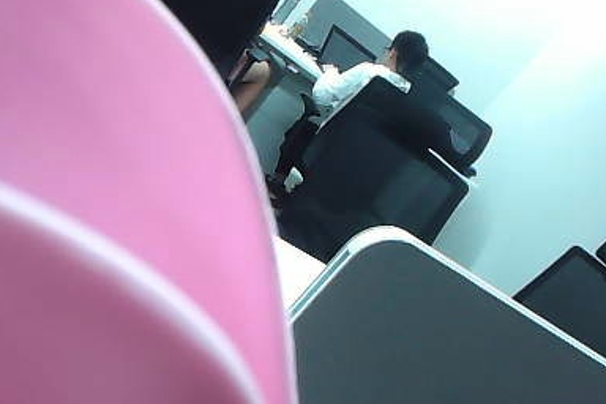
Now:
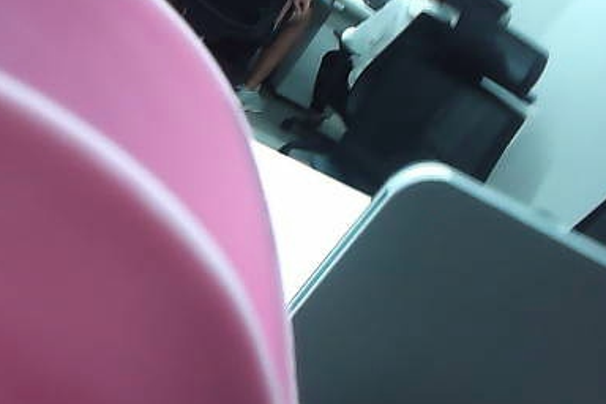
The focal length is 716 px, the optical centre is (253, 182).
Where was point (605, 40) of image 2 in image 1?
[542, 119]
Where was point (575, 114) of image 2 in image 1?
[513, 188]
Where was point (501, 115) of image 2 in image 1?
[445, 186]
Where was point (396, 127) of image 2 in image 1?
[345, 190]
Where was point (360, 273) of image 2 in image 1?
[319, 332]
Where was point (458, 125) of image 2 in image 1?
[405, 192]
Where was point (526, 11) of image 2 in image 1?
[469, 88]
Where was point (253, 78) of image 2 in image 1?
hidden
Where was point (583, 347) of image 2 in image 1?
out of view
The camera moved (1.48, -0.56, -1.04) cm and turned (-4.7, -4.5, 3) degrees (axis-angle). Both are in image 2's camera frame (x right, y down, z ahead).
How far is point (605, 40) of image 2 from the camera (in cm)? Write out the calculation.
In image 1: (542, 119)
Lens distortion: small
With the camera's turn undone = (542, 119) rotated by (4.7, 4.5, -3) degrees = (608, 38)
Parallax in x = 608 − 605 = 3 px, too small to triangulate
Estimated depth ≈ 371.0 cm
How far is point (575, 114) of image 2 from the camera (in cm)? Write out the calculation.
In image 1: (513, 188)
Lens distortion: small
With the camera's turn undone = (513, 188) rotated by (4.7, 4.5, -3) degrees = (578, 113)
Parallax in x = 578 − 575 = 3 px, too small to triangulate
Estimated depth ≈ 368.2 cm
